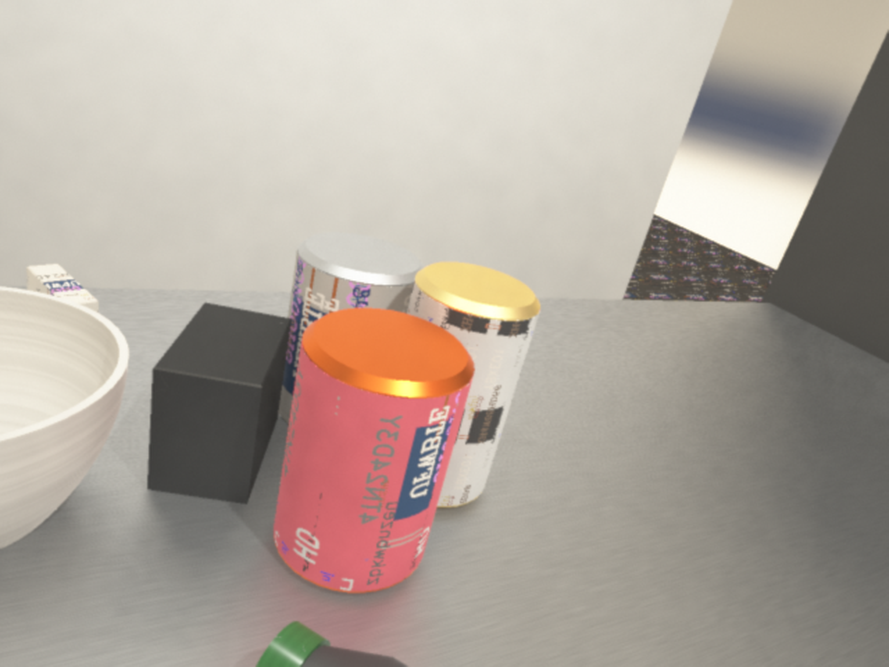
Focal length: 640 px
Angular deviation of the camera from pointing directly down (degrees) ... 66 degrees
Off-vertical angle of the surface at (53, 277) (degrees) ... 90 degrees
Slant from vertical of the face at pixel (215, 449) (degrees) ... 0 degrees
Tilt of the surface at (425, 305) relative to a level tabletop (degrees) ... 90 degrees
